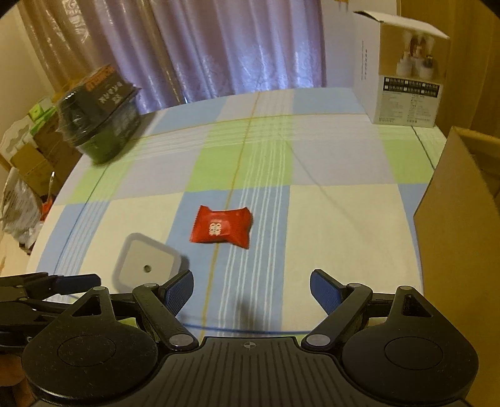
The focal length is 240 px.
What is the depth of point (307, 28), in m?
0.90
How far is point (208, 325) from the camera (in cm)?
21.1
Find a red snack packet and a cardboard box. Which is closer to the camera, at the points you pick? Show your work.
Red snack packet: pixel (212, 226), depth: about 25.7 cm
Cardboard box: pixel (402, 55), depth: about 22.4 cm
Compare the depths: 22.4 < 25.7
Closer: cardboard box
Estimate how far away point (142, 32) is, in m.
0.87
